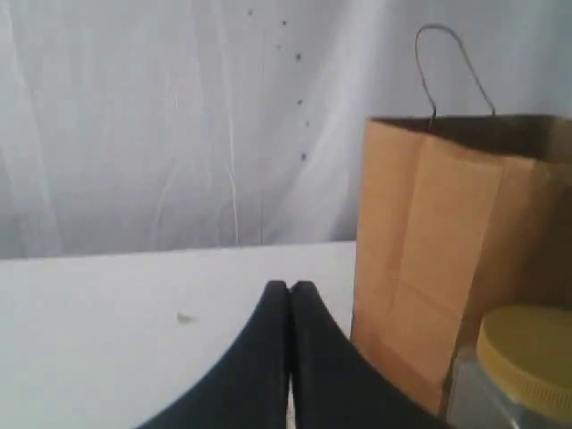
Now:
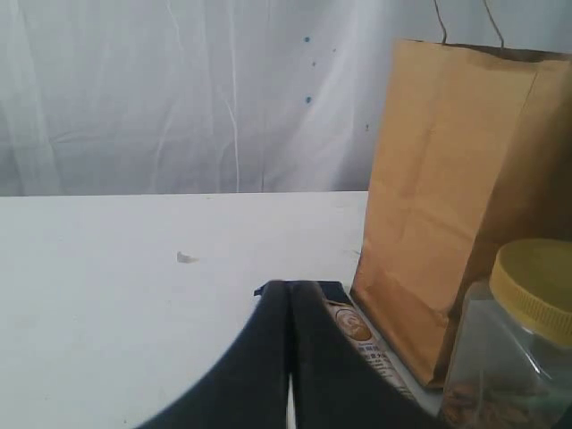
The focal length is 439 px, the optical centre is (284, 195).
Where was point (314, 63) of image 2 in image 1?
[307, 123]
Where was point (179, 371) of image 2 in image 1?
out of view
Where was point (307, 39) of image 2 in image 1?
[300, 102]
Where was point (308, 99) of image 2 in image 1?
[303, 156]
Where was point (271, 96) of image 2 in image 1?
[267, 155]
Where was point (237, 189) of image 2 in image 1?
[235, 244]
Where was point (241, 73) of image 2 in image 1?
[238, 134]
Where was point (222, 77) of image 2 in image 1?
[220, 138]
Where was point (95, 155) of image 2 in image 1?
[96, 216]
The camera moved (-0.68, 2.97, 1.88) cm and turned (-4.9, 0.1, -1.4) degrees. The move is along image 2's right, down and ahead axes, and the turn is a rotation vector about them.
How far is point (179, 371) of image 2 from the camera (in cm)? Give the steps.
Match in image 1: out of view, so can't triangulate
Depth by eye ~ 34.8 cm
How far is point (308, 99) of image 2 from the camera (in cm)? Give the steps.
Match in image 1: (303, 156)
Lens distortion: small
With the camera's turn undone = (303, 156) rotated by (4.9, -0.1, 1.4) degrees = (304, 118)
Disparity in y = 118 - 99 = 19 px
Pixels from centre = 118 - 195 = -77 px
Depth = (focal length * move down - pixels from centre * move ahead) / disparity = (439 * 2.97 - (-77) * 1.88) / 19 = (1303.83 - (-144.76)) / 19 = 1448.59 / 19 = 76.2 cm
